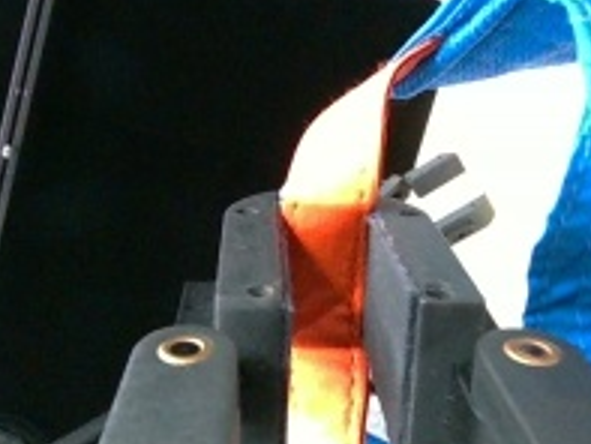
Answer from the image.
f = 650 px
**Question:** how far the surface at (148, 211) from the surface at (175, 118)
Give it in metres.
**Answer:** 0.19 m

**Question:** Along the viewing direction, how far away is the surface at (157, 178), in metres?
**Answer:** 1.24 m

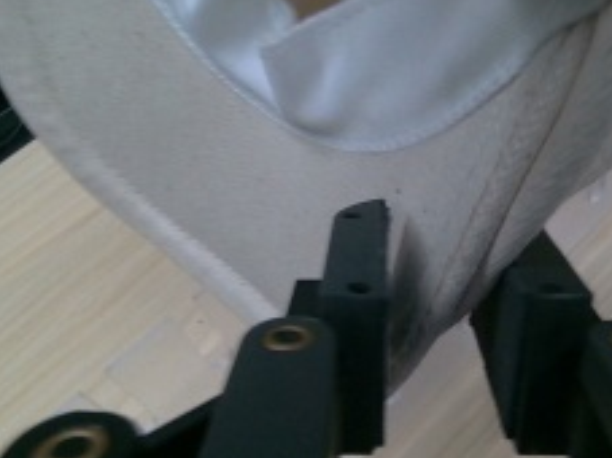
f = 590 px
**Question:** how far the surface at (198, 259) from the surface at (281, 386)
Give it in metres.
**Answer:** 0.13 m

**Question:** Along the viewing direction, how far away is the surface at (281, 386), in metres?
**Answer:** 0.07 m

